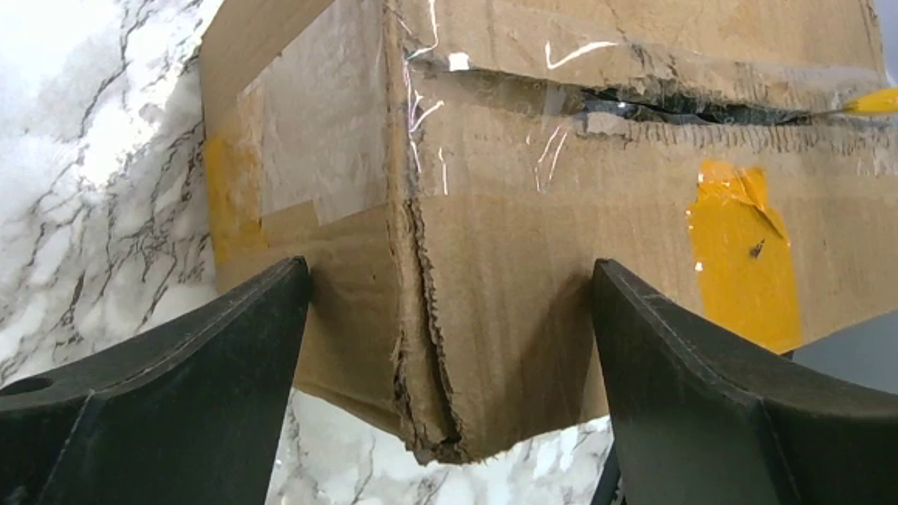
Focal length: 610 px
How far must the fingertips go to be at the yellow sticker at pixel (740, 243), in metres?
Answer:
About 0.096 metres.
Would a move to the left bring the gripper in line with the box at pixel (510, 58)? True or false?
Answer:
False.
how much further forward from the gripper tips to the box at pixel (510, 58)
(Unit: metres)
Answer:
About 0.031 metres.
